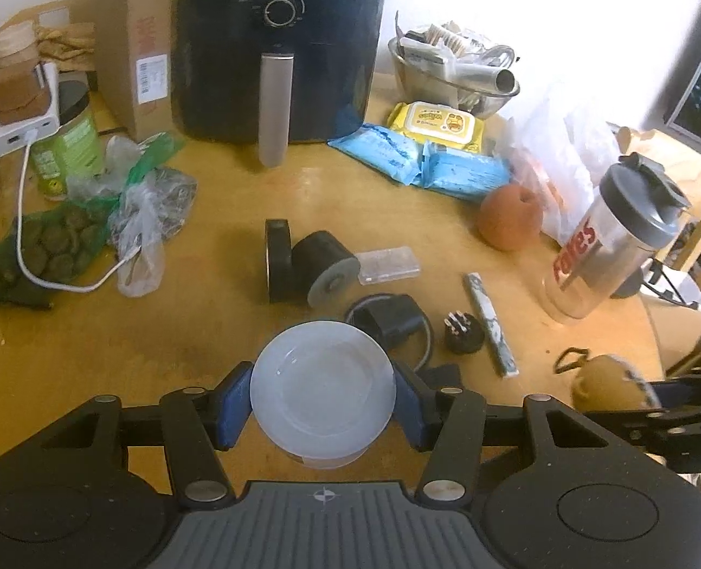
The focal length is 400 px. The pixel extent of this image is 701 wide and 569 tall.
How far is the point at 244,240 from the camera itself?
0.40 meters

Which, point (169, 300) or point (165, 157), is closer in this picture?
point (169, 300)

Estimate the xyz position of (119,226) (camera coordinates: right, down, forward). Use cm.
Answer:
(-23.2, -5.9, 35.7)

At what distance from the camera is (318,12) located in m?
0.35

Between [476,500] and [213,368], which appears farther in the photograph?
[213,368]

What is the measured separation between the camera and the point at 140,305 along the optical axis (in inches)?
13.21

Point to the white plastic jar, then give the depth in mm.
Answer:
(322,397), 132 mm

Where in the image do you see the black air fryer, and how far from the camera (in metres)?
[281,26], 0.355 metres

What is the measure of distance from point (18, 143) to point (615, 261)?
576mm

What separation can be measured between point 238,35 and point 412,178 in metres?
0.27

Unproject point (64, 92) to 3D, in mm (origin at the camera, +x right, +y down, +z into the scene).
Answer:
(-318, -218, 331)

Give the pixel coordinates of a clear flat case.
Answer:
(390, 262)

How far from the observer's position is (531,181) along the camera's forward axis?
0.48m

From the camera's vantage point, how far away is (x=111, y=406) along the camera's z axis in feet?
0.27

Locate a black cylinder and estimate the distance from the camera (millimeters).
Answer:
(324, 267), 328 millimeters

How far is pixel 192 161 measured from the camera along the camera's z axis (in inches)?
18.18

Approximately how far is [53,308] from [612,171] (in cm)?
54.2

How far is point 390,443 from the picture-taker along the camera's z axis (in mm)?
307

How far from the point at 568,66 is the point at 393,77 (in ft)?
1.58

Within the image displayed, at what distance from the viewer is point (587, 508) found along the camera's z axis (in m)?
0.05

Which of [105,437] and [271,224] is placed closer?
[105,437]
